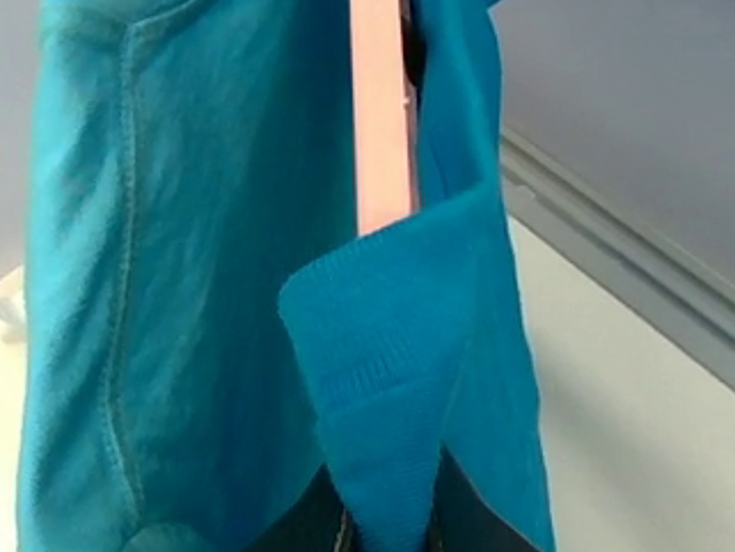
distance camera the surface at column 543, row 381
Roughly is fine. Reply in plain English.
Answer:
Estimated at 58 cm.
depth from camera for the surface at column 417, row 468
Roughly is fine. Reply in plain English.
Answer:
Around 11 cm.
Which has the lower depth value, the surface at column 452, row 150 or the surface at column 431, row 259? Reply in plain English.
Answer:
The surface at column 431, row 259 is nearer the lens.
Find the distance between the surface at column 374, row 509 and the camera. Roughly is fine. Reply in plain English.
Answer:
I'd say 10 cm.
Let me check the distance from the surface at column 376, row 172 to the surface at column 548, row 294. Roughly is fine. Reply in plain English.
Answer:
The distance is about 52 cm.
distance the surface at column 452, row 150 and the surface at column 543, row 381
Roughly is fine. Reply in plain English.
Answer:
Best guess: 45 cm.
